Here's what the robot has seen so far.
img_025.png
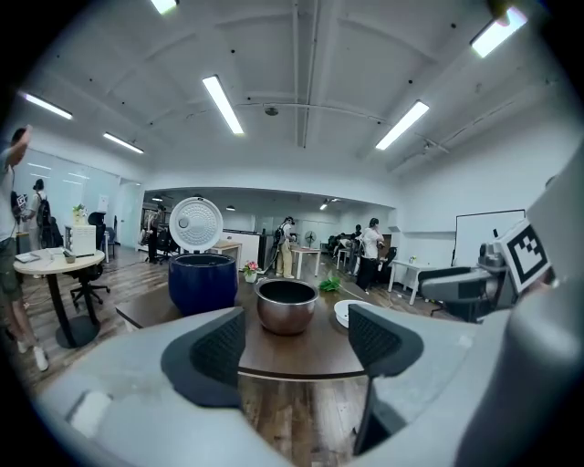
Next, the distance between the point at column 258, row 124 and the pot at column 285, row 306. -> It's about 3.70 metres.
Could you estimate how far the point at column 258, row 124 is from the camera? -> I'd estimate 2.60 metres.
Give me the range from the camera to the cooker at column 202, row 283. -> Looks like 0.40 metres.
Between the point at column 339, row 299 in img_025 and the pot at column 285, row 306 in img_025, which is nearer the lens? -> It's the pot at column 285, row 306 in img_025.
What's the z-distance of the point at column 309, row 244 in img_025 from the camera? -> I'd estimate 5.31 metres.
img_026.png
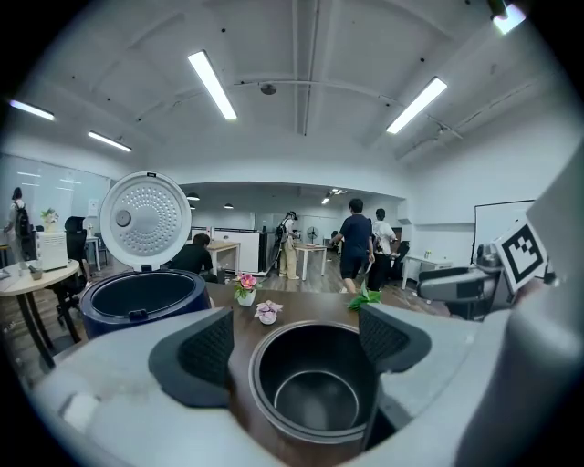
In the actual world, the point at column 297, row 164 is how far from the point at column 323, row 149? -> About 0.71 metres apart.
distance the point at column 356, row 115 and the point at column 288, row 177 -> That's roughly 1.87 metres.
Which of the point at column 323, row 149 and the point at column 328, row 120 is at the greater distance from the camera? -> Farther: the point at column 323, row 149
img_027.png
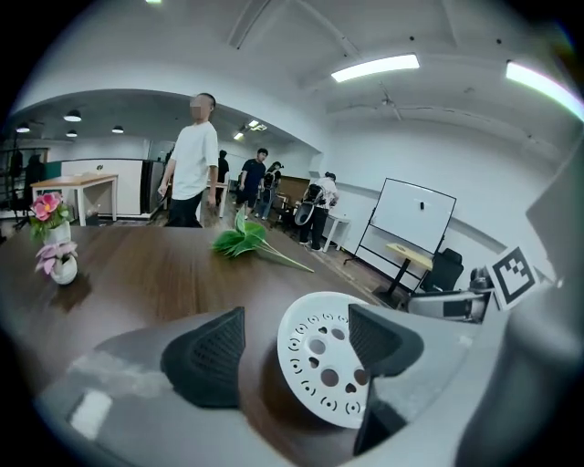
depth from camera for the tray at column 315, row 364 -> It's about 0.16 metres away.
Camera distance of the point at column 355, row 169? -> Around 2.62 metres.
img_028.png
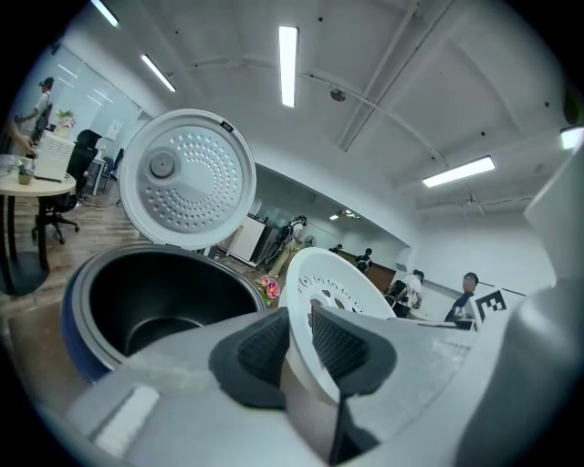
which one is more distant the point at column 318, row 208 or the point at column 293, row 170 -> It would be the point at column 318, row 208.
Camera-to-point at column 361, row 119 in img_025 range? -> About 1.97 metres.
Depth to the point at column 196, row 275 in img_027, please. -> Somewhere near 0.25 metres.
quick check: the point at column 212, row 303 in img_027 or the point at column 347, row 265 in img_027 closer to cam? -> I'd say the point at column 212, row 303 in img_027.
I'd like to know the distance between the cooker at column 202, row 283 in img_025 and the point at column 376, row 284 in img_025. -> approx 3.85 metres
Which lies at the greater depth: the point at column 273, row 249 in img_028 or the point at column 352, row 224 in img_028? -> I think the point at column 352, row 224 in img_028.
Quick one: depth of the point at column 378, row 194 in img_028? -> 2.88 metres, roughly.
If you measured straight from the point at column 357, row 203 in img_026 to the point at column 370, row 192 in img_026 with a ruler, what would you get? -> Approximately 1.47 metres.
